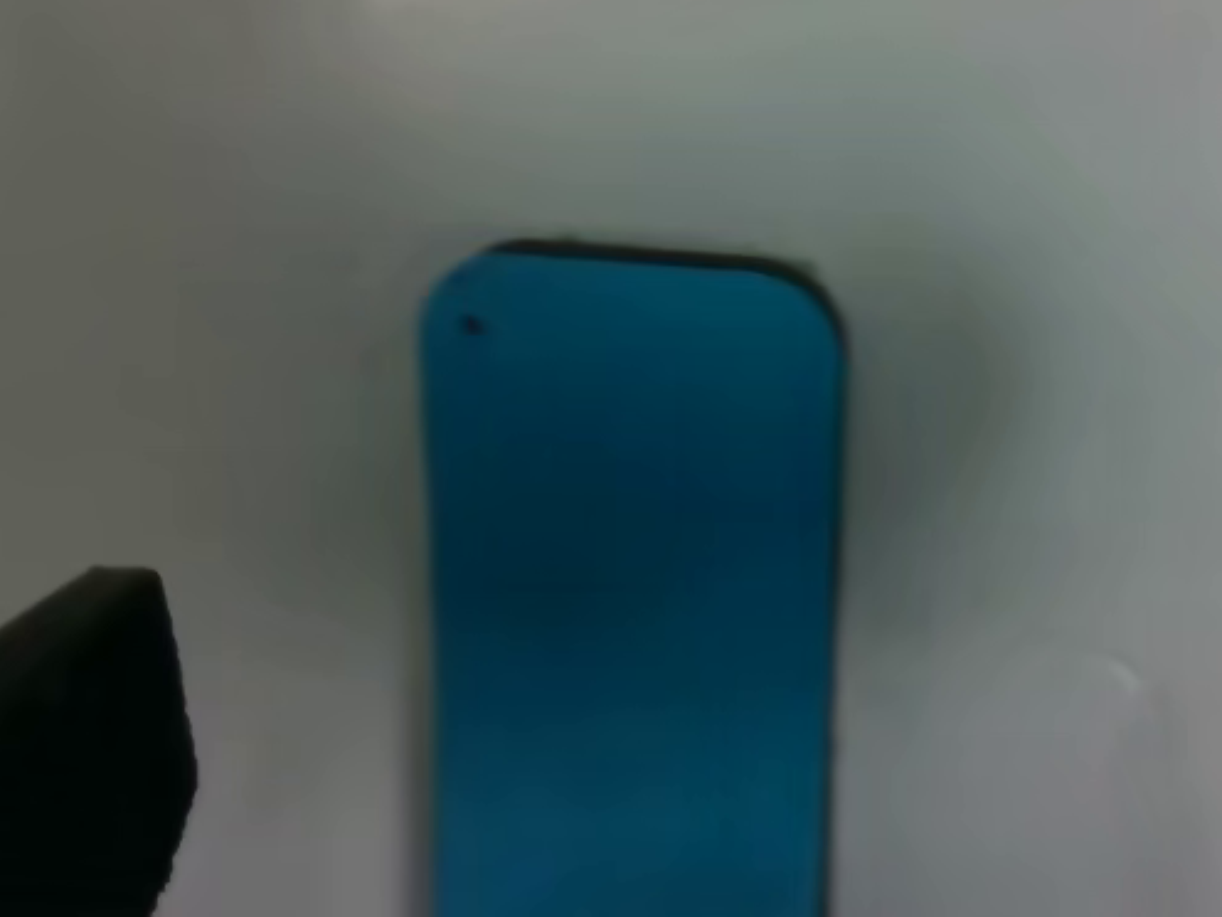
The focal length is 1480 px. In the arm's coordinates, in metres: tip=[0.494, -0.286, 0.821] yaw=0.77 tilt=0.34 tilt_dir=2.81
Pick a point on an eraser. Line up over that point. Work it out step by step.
Eraser: at (631, 570)
Spot straight below the gripper: (888, 525)
Error right in the image ~ -0.032 m
Error up in the image ~ -0.005 m
Image right, in the arm's axes = (cos(yaw), sin(yaw)) = (cos(0.77), sin(0.77)) = (0.718, 0.696)
Image up, in the arm's axes = (-sin(yaw), cos(yaw)) = (-0.696, 0.718)
Move = error right * image right + error up * image up = -0.032 * (0.718, 0.696) + (-0.005) * (-0.696, 0.718) = (-0.019, -0.026) m
New position = tip + move = (0.494, -0.286) + (-0.019, -0.026) = (0.475, -0.312) m
Distance to move = sqrt((-0.019)**2 + (-0.026)**2) = 0.032 m
Lined up already (within 0.02 m)? 0.032 >= 0.02, so no
